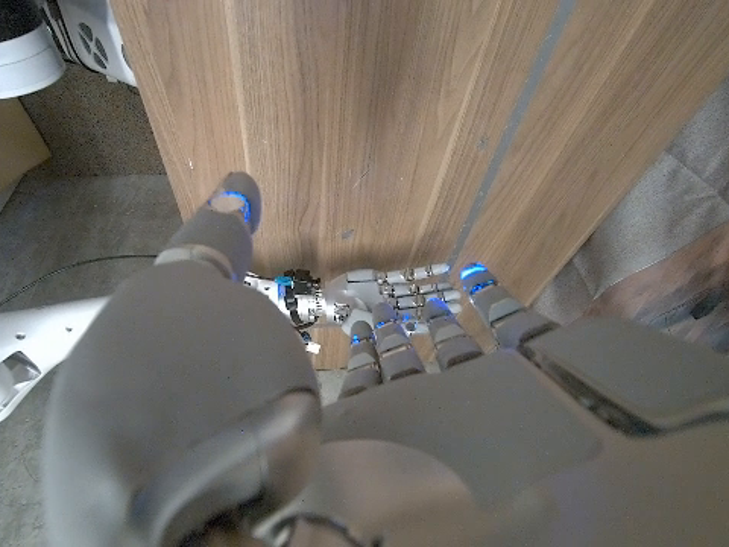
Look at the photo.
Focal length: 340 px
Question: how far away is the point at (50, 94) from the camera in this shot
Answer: 1.07 metres

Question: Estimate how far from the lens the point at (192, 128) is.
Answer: 0.40 metres

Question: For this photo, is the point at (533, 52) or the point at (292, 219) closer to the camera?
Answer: the point at (533, 52)

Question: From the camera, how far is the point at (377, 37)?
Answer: 0.38 metres

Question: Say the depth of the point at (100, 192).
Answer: 1.23 metres

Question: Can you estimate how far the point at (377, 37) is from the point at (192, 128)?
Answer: 0.24 metres

